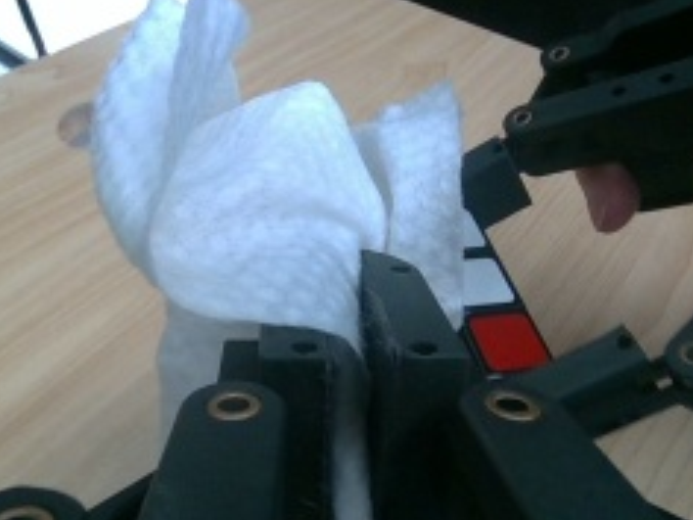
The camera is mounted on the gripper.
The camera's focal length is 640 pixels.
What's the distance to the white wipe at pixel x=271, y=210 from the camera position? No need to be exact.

approximately 9 centimeters

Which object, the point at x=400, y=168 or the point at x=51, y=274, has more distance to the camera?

the point at x=51, y=274

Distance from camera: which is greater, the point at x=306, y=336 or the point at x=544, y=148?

the point at x=544, y=148

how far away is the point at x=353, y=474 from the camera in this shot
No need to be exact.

approximately 8 centimeters

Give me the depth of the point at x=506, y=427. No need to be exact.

approximately 7 centimeters

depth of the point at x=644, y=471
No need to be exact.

approximately 23 centimeters

